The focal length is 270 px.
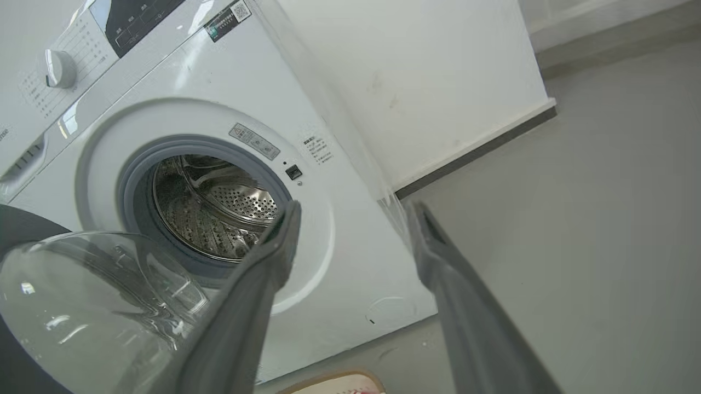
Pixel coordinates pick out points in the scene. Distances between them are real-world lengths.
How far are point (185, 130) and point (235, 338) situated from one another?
46.7 cm

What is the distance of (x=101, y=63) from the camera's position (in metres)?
0.385

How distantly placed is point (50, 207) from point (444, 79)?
1107 mm

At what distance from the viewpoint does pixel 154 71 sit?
0.388 meters

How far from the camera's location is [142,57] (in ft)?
1.248

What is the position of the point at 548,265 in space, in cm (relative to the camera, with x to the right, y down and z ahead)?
(45.9, 16.0, 60.3)

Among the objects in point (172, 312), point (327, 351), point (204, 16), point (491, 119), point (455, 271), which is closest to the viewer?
point (455, 271)

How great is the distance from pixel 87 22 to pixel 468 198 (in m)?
1.007

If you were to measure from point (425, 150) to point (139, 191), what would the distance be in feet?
3.017

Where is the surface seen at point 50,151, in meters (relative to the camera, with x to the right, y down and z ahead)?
(-0.506, -0.074, 0.441)

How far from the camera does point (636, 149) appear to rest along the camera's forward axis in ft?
2.289

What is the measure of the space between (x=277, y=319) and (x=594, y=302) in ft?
2.136

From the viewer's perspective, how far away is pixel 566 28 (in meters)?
1.263

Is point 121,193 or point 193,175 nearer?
point 121,193

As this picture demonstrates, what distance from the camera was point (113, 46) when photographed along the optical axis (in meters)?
0.375

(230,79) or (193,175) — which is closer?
(230,79)

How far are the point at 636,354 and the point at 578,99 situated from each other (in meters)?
0.962

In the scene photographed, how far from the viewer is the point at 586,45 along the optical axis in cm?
121.3

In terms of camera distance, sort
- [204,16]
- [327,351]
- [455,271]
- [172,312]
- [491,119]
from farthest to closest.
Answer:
[491,119], [327,351], [172,312], [204,16], [455,271]

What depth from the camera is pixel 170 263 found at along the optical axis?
444 mm

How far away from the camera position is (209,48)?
0.374 metres

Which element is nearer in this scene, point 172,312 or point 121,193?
point 172,312

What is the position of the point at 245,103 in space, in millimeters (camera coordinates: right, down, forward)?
(-153, -138, 406)
